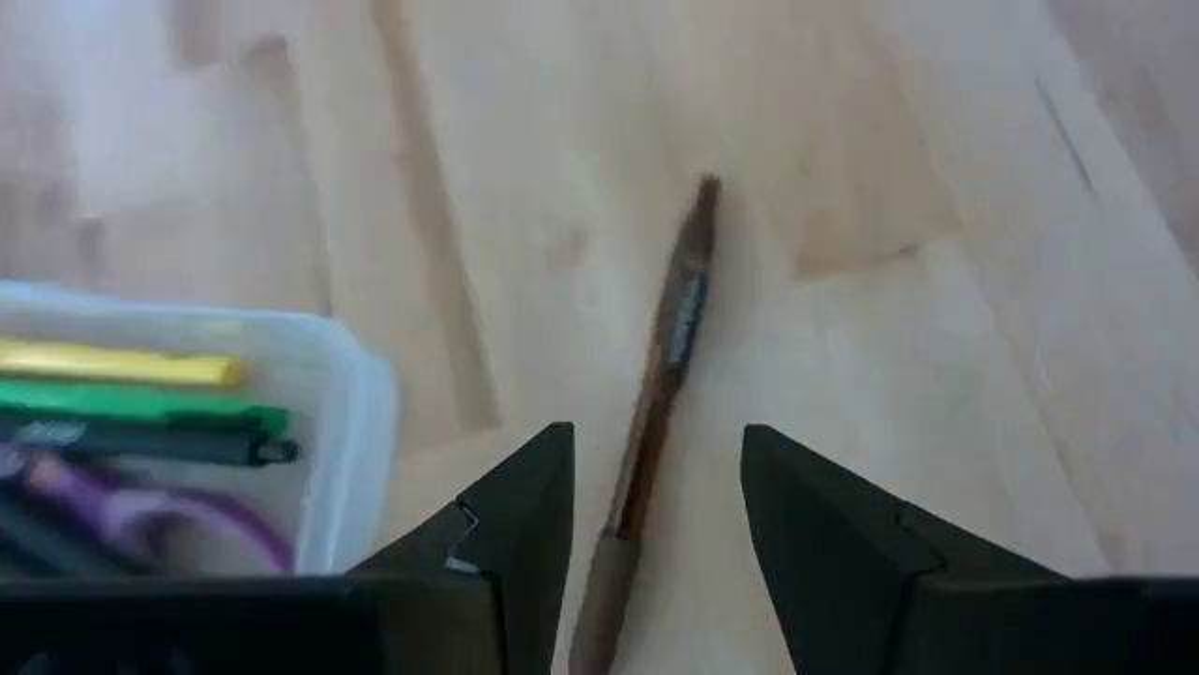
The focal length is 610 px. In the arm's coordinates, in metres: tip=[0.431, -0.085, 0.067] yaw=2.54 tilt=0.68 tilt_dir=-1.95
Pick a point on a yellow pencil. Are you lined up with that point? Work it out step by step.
Yellow pencil: at (113, 362)
Going straight down, the gripper lands at: (680, 478)
Gap right in the image ≈ -0.169 m
Gap up in the image ≈ 0.037 m
Image right, in the arm's axes = (cos(yaw), sin(yaw)) = (cos(2.54), sin(2.54)) = (-0.824, 0.566)
Image up, in the arm's axes = (-sin(yaw), cos(yaw)) = (-0.566, -0.824)
Move = gap right × image right + gap up × image up = -0.169 × (-0.824, 0.566) + 0.037 × (-0.566, -0.824) = (0.118, -0.126) m
Goal = tip + move = (0.431, -0.085) + (0.118, -0.126) = (0.549, -0.211) m
Distance to move = √(0.118² + (-0.126)²) = 0.173 m
Lined up (within 0.02 m)? 0.173 ≥ 0.02, so no
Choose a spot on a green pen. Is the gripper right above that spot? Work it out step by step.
Green pen: at (130, 398)
Going straight down, the gripper lands at: (680, 478)
Gap right in the image ≈ -0.162 m
Gap up in the image ≈ 0.026 m
Image right, in the arm's axes = (cos(yaw), sin(yaw)) = (cos(2.54), sin(2.54)) = (-0.824, 0.566)
Image up, in the arm's axes = (-sin(yaw), cos(yaw)) = (-0.566, -0.824)
Move = gap right × image right + gap up × image up = -0.162 × (-0.824, 0.566) + 0.026 × (-0.566, -0.824) = (0.119, -0.113) m
Goal = tip + move = (0.431, -0.085) + (0.119, -0.113) = (0.550, -0.198) m
Distance to move = √(0.119² + (-0.113)²) = 0.164 m
Lined up (within 0.02 m)? 0.164 ≥ 0.02, so no
